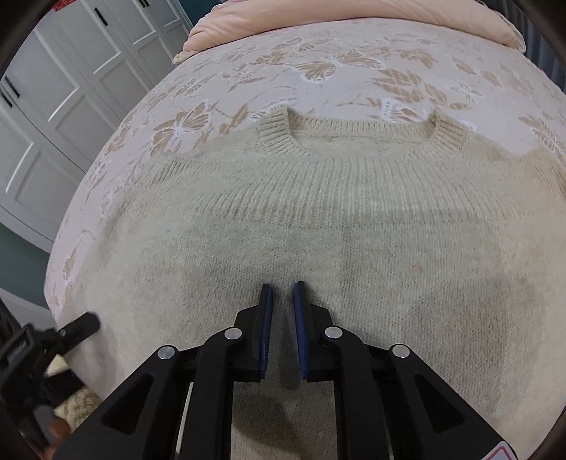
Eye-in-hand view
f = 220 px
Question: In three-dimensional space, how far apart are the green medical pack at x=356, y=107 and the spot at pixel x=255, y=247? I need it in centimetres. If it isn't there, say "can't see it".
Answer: can't see it

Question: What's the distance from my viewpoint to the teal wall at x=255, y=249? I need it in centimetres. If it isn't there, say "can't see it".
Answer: can't see it

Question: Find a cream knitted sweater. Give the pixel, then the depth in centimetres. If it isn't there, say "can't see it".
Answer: x=318, y=219, 13.2cm

